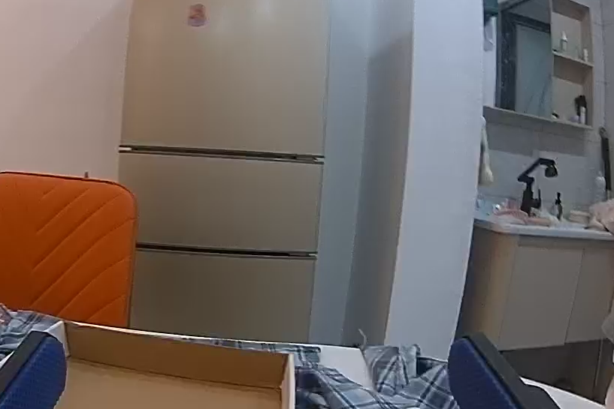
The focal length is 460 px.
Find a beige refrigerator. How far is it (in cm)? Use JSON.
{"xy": [222, 140], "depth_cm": 113.3}
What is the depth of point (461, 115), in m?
1.237
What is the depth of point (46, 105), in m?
1.594
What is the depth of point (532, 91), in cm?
164.9
